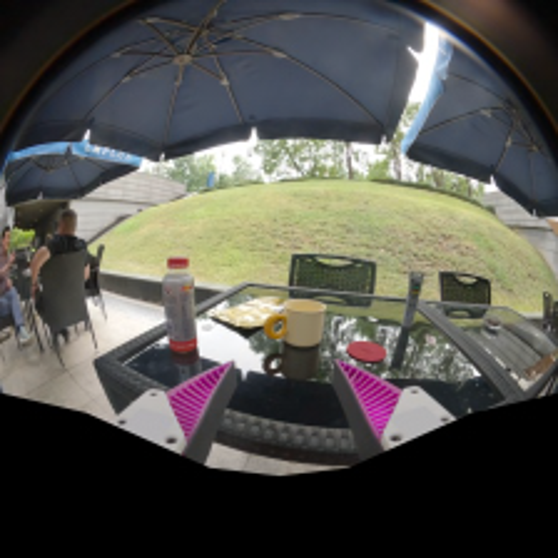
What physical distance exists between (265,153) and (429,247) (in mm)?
4311

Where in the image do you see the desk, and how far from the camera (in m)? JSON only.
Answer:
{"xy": [150, 369], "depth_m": 0.296}

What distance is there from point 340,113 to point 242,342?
1.97m

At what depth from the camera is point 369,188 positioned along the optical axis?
4.83 meters

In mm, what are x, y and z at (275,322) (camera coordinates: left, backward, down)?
(8, -414, 85)

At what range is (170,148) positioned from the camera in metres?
2.04

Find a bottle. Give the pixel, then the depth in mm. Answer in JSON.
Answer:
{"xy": [180, 305], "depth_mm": 348}

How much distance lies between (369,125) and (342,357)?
200.0 cm

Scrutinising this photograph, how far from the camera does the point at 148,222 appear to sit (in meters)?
5.06

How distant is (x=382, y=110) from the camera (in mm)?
1247

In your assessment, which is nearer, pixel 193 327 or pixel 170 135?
pixel 193 327

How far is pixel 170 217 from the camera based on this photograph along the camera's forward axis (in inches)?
196.59

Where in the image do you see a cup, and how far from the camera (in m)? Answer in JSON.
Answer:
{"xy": [302, 322], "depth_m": 0.415}

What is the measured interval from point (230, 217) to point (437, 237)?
4379 millimetres

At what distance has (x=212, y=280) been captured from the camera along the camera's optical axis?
10.561ft

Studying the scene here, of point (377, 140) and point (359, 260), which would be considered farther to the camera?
point (377, 140)

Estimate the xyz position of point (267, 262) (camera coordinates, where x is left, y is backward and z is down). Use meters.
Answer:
(0.180, -3.386, -0.245)

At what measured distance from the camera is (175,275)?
0.34m

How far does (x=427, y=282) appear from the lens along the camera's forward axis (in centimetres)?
274.5

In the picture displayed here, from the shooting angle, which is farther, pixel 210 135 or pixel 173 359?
pixel 210 135
